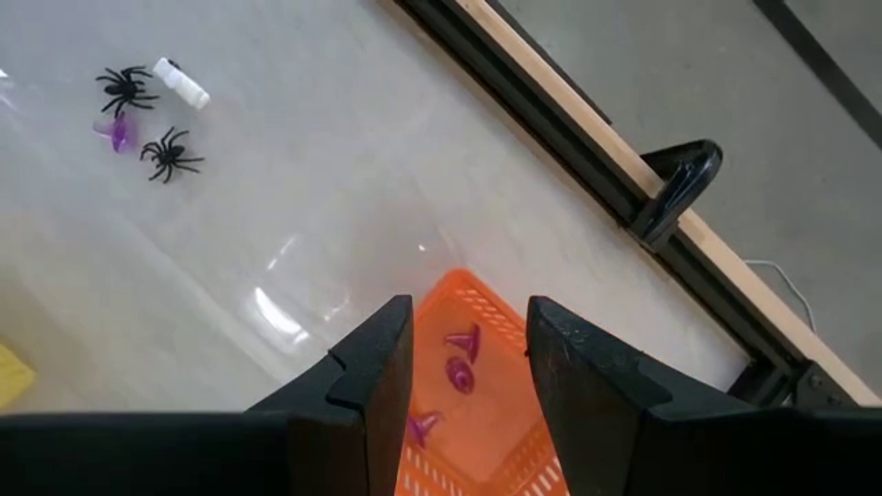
> Relative to the small purple cone-shaped trinket at pixel (466, 339), is the black spider at pixel (167, 152) on the left or the right in the image?
left
> In this photo, with respect to the black spider at pixel (167, 152), does the orange basket at pixel (485, 453) appear left or right?
right
> Moving the gripper 0.34 m ahead, are its fingertips left short of the black spider at pixel (167, 152)? True or false?
false
> The small purple cone-shaped trinket at pixel (466, 339) doesn't move. Which direction in the frame, up or down, does the black spider at pixel (167, 152) have to travel to reach it?
down
